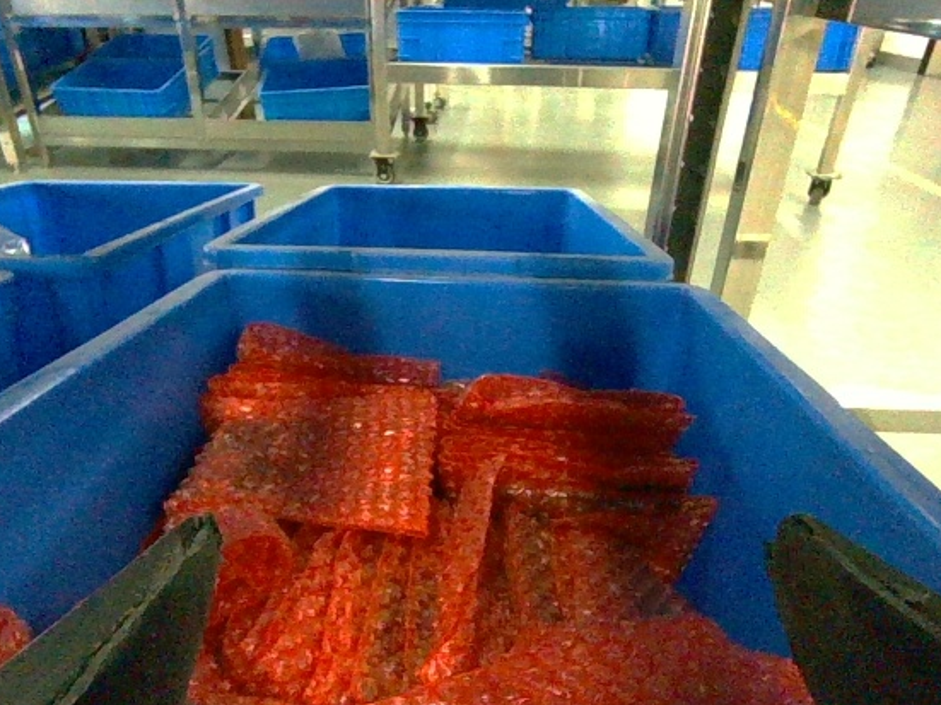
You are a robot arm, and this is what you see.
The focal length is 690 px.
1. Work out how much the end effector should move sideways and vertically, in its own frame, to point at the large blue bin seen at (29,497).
The alignment correction needed for the large blue bin seen at (29,497) in the end effector's frame is 171 millimetres left and 109 millimetres down.
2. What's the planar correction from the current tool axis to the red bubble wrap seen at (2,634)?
The sideways and vertical offset from the gripper's axis to the red bubble wrap seen at (2,634) is 159 millimetres left and 127 millimetres down.
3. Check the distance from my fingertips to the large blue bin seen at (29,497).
About 244 millimetres from the large blue bin seen at (29,497).
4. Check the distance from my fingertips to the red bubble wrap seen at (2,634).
About 220 millimetres from the red bubble wrap seen at (2,634).
